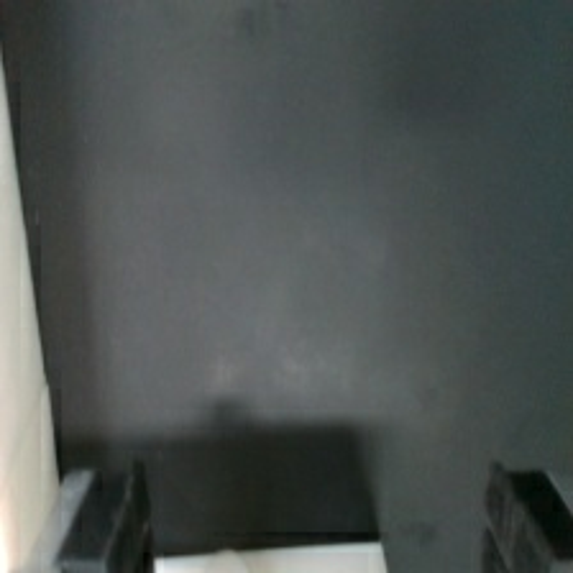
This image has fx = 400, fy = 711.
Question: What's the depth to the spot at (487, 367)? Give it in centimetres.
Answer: Approx. 13.2 cm

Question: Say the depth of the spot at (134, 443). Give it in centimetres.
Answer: Approx. 13.0 cm

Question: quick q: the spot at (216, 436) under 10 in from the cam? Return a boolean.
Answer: True

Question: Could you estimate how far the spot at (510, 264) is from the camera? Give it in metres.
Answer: Approx. 0.120 m

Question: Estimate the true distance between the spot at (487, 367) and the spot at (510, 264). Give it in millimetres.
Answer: Approx. 22 mm

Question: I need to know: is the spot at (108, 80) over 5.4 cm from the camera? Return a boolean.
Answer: True

